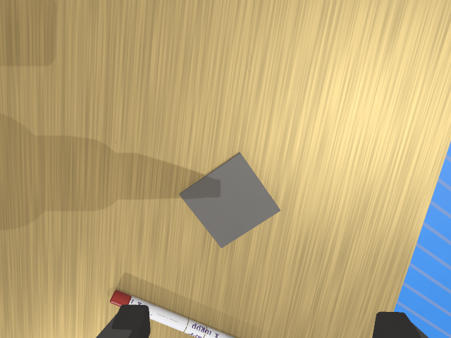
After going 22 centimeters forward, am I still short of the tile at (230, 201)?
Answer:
no
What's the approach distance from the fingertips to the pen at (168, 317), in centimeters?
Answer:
about 9.8 centimeters
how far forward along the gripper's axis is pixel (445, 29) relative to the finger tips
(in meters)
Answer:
about 0.118 meters
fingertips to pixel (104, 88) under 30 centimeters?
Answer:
yes
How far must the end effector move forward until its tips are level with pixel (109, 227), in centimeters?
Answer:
about 10.5 centimeters
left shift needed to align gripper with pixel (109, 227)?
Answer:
yes
